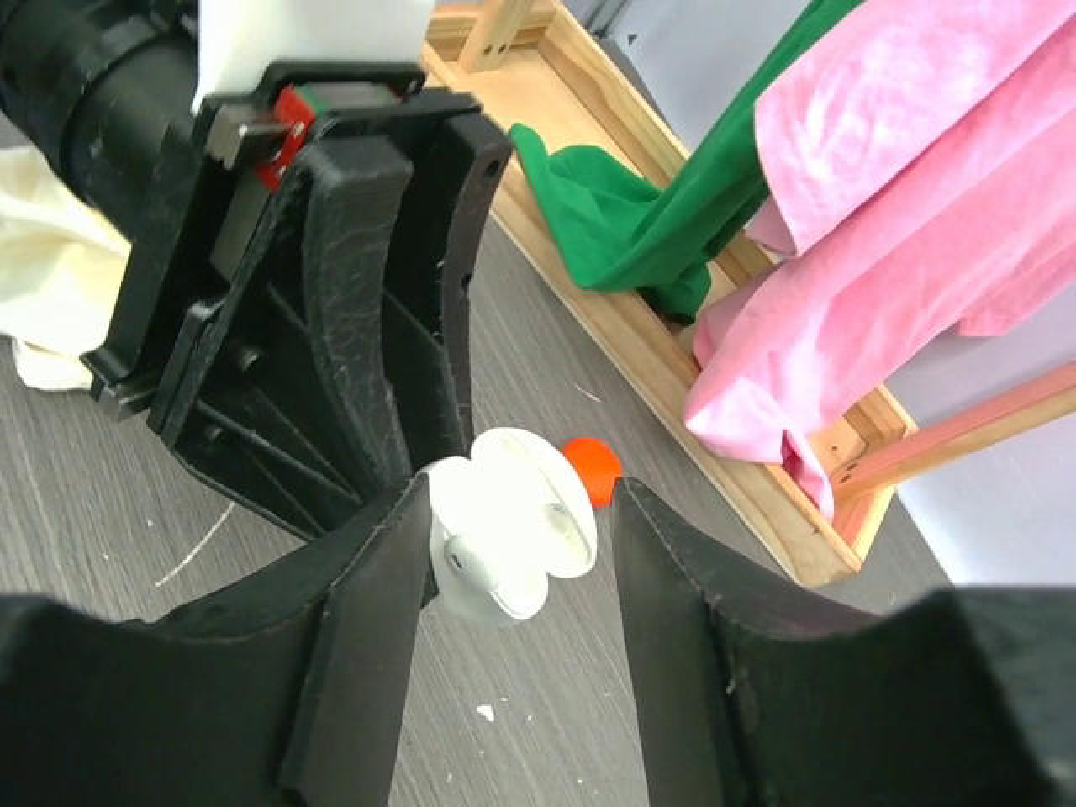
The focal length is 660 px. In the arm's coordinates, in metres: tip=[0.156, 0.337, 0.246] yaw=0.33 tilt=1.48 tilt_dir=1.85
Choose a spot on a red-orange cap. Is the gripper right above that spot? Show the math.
Red-orange cap: at (592, 458)
Spot straight below the gripper: (465, 534)
Offset right in the image ≈ 0.168 m
Offset up in the image ≈ 0.158 m
Image right, in the arm's axes = (cos(yaw), sin(yaw)) = (cos(0.33), sin(0.33)) = (0.946, 0.324)
Image up, in the arm's axes = (-sin(yaw), cos(yaw)) = (-0.324, 0.946)
Move = offset right × image right + offset up × image up = 0.168 × (0.946, 0.324) + 0.158 × (-0.324, 0.946) = (0.108, 0.204) m
Goal = tip + move = (0.156, 0.337) + (0.108, 0.204) = (0.264, 0.541) m
Distance to move = √(0.108² + 0.204²) = 0.231 m
Lined up (within 0.02 m)? 0.231 ≥ 0.02, so no
